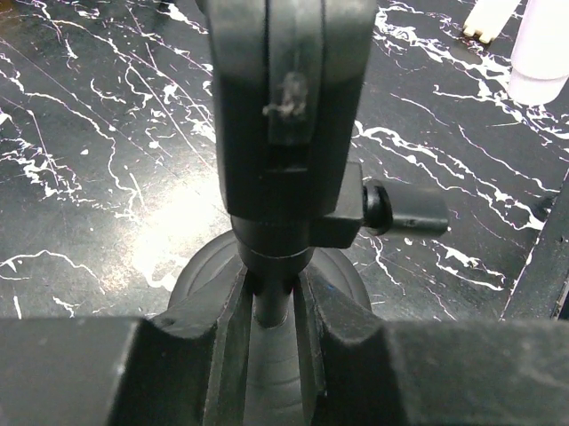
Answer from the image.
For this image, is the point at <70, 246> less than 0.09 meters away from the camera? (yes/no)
No.
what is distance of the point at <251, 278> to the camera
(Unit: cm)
Estimated at 11.3 centimeters.
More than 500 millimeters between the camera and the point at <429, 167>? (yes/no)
No.
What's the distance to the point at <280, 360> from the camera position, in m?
The depth is 0.191 meters.
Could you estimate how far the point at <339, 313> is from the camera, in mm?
Somewhere near 80 millimeters.
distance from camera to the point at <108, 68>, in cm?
Around 28.8 centimeters.
